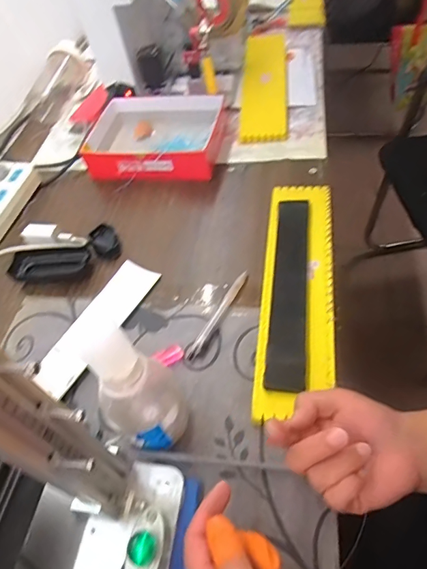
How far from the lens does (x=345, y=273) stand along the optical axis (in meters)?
1.273

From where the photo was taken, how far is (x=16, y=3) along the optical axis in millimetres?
963

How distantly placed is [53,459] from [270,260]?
341 mm

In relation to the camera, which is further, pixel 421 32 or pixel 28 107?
pixel 421 32

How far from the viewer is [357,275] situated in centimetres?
126.5

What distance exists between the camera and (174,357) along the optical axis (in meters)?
0.468

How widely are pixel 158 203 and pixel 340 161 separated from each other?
119.6cm

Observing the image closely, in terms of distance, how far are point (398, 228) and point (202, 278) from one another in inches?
50.74

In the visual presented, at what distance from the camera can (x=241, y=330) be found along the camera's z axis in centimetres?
48.8

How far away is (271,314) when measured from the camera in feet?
1.545

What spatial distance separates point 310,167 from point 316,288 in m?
0.248

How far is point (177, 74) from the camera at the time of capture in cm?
84.1

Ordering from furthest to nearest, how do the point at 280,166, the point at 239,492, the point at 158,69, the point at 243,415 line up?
the point at 158,69
the point at 280,166
the point at 243,415
the point at 239,492

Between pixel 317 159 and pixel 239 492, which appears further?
pixel 317 159

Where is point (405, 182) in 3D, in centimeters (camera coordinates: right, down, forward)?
(43.6, -23.1, 94.2)

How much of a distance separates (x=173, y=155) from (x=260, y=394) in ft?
1.301

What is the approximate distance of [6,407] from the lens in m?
0.219

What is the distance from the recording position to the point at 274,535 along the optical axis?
1.165 feet

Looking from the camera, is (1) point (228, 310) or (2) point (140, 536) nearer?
(2) point (140, 536)

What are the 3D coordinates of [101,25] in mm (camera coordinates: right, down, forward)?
(-187, -435, 698)

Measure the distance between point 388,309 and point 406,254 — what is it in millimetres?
202

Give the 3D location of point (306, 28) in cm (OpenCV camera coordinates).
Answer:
(21.5, -59.0, 95.7)

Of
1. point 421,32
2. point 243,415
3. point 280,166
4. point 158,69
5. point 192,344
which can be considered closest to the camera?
point 243,415
